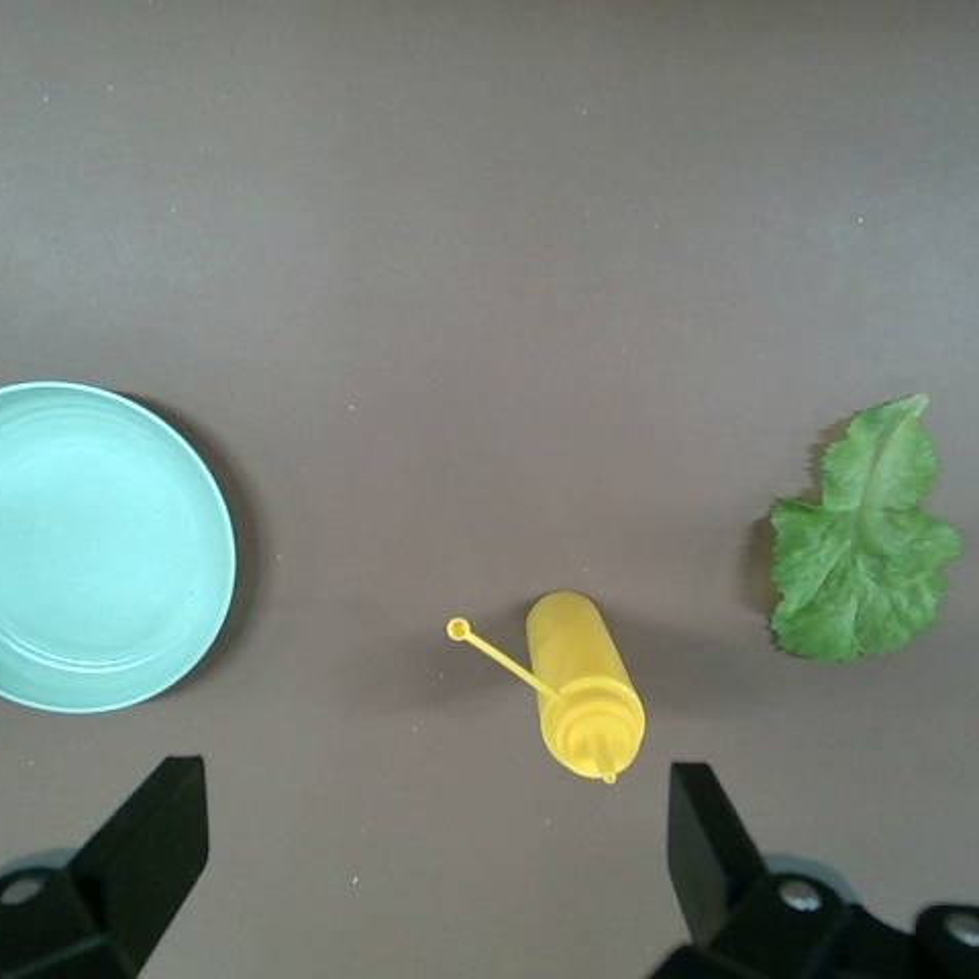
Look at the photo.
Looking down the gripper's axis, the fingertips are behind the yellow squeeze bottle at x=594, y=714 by 179 mm.
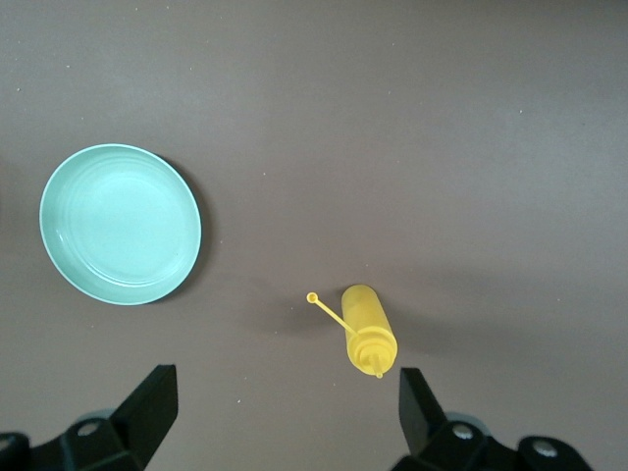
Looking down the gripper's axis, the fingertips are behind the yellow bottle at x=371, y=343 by 174 mm.
